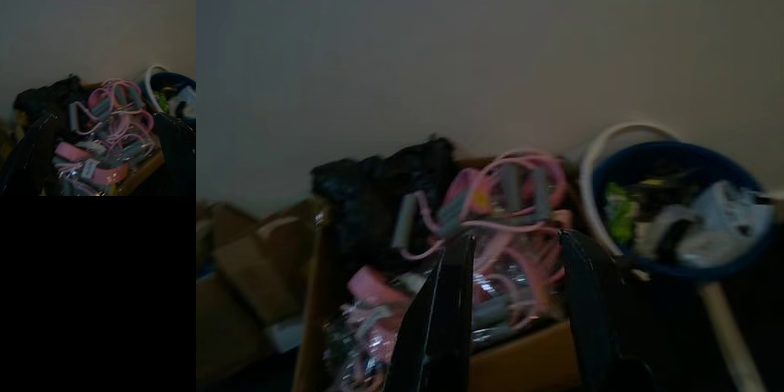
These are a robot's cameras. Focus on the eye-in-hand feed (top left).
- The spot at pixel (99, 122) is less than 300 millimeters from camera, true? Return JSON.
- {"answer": false}
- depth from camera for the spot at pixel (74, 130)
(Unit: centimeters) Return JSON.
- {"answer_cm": 59.0}
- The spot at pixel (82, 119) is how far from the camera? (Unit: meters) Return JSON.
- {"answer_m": 0.614}
